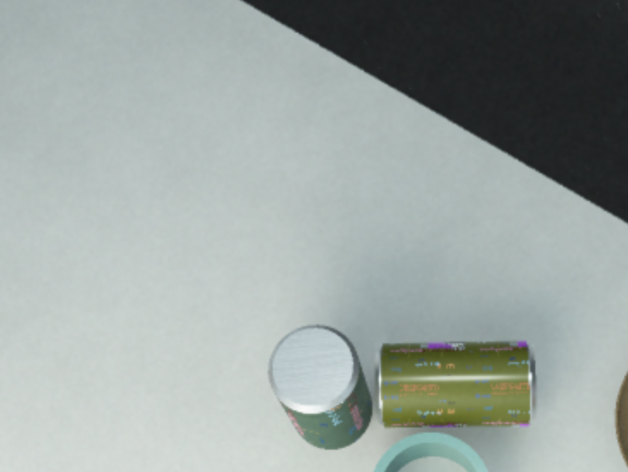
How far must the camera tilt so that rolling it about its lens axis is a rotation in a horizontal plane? ~25 deg
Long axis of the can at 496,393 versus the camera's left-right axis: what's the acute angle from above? ~2 deg
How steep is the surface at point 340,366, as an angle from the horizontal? ~0 deg
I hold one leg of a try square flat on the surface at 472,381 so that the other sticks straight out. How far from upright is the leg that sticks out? ~13 deg
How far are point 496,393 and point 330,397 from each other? ~5.3 inches
